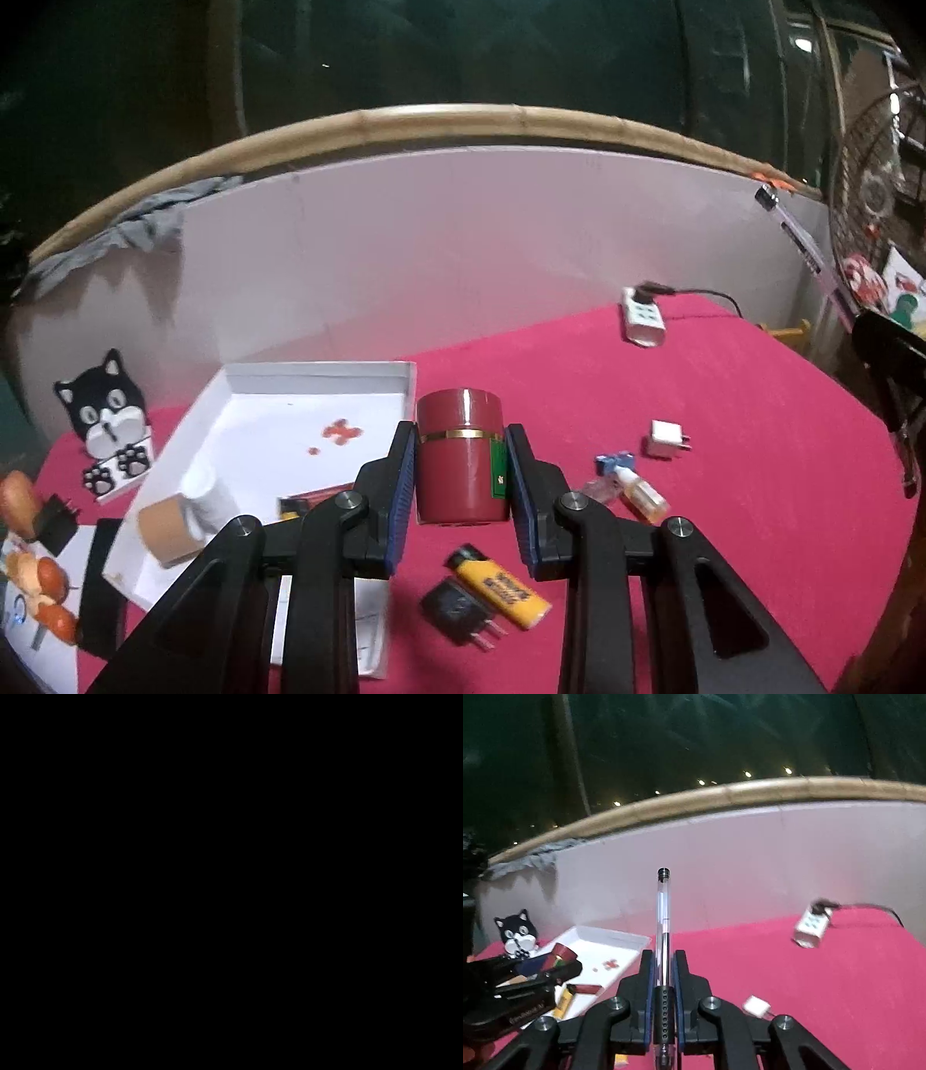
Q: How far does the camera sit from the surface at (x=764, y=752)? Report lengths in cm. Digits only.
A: 61.4
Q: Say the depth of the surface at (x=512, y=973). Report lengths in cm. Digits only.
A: 17.9
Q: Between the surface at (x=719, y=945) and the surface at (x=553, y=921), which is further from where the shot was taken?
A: surface at (x=553, y=921)
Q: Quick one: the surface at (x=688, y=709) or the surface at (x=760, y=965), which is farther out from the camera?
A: surface at (x=688, y=709)
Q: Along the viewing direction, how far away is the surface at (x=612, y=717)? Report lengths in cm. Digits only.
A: 58.5
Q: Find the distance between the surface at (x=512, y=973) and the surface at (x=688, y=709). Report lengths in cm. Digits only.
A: 75.6
